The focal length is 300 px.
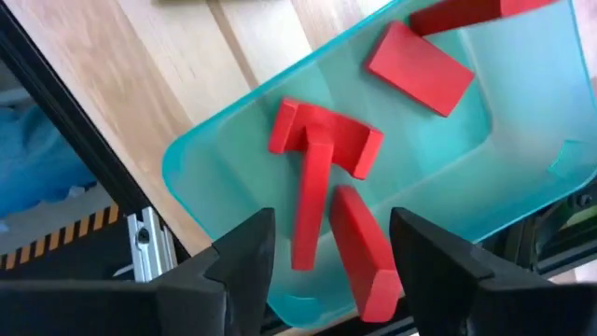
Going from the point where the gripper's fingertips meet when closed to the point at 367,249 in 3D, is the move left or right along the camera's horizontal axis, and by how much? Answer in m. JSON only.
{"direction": "right", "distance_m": 0.019}

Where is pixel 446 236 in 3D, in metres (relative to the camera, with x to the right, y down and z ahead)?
(0.038, 0.017, 0.081)

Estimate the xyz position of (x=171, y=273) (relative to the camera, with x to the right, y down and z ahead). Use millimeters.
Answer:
(-27, 21, 63)

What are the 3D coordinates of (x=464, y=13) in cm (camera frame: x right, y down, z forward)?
(6.8, -6.7, 12.8)

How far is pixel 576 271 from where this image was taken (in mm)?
239

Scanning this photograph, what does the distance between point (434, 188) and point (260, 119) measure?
0.428 ft

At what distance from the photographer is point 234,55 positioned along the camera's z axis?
0.18 meters

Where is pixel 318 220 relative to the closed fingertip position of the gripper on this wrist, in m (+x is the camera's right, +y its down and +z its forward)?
(-0.001, 0.011, 0.071)

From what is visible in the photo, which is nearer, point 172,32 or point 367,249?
point 367,249

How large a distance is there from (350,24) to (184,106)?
111 mm

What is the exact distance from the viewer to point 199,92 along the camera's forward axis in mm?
185

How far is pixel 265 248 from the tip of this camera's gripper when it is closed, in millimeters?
29

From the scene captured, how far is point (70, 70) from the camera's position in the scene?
0.572 feet

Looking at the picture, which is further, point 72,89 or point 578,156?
point 72,89

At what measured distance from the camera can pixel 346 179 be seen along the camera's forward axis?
0.690 ft

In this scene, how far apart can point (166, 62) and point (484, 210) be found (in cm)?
20.7

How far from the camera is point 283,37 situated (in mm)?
178

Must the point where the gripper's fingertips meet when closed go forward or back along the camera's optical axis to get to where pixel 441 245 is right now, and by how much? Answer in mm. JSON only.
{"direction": "back", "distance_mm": 34}

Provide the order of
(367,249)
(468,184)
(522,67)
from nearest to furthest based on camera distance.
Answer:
1. (367,249)
2. (522,67)
3. (468,184)

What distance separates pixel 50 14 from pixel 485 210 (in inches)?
10.54

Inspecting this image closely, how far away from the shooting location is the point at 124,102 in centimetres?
18.3

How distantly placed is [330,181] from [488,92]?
118mm

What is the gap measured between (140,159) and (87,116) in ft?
0.13

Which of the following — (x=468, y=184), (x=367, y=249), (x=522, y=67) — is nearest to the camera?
(x=367, y=249)

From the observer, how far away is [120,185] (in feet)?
0.66

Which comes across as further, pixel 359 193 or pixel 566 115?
pixel 359 193

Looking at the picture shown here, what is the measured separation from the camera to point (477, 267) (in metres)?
0.06
